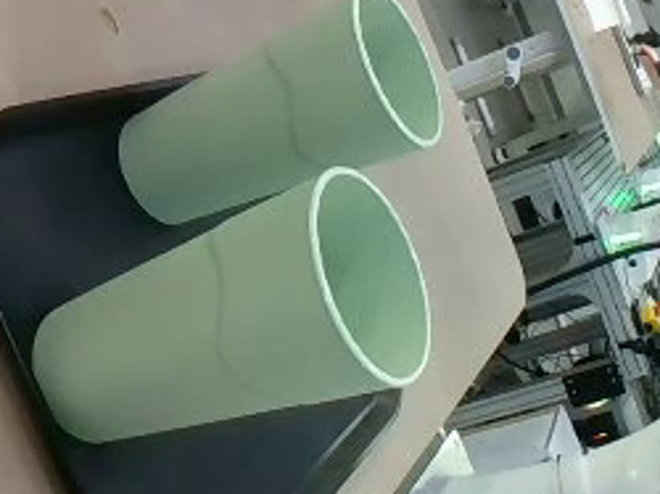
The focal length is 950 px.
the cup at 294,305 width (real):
6.9cm
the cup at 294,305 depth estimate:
32.2cm
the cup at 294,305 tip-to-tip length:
16.8cm
